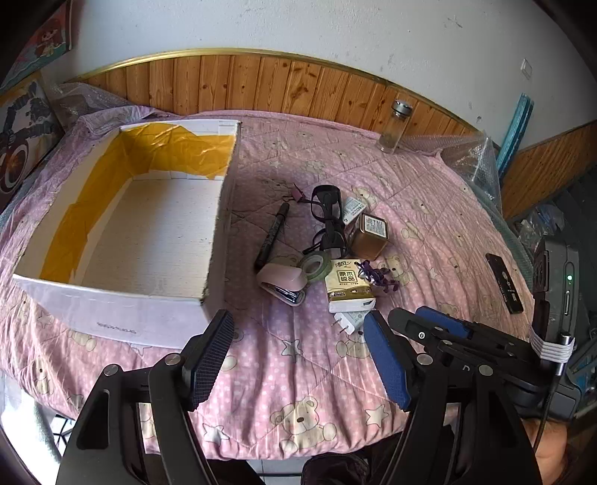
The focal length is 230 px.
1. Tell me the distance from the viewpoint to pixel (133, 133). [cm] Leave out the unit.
28.3
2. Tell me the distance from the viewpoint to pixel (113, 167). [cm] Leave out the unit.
30.0
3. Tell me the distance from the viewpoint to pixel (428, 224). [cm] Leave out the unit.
44.4
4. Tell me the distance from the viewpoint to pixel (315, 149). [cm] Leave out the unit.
54.9
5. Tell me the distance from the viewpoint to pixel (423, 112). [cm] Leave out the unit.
63.8
